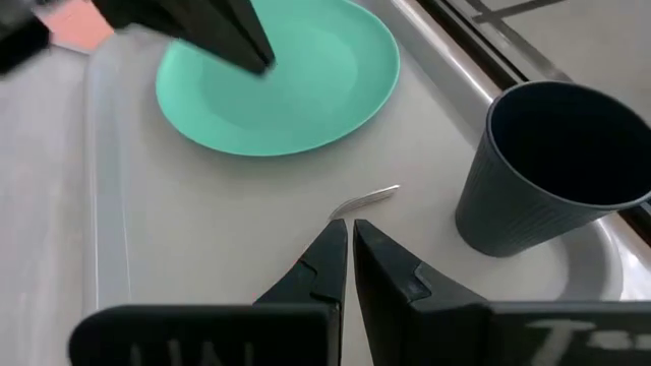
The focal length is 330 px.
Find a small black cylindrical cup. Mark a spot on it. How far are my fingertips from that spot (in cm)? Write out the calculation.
Where the fingertips would meet: at (355, 237), depth ≈ 10.9 cm
Small black cylindrical cup: at (561, 167), depth ≈ 20.4 cm
Forward = object depth − fingertip depth = 20.4 − 10.9 = 9.5 cm
Right of the fingertips ≈ 13.8 cm
Down from the fingertips ≈ -2.7 cm
Distance = √(forward² + right² + down²) = √(9.5² + 13.8² + (-2.7)²) = 17.0 cm
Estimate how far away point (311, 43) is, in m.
0.383
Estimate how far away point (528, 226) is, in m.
0.174
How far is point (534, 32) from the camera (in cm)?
168.3
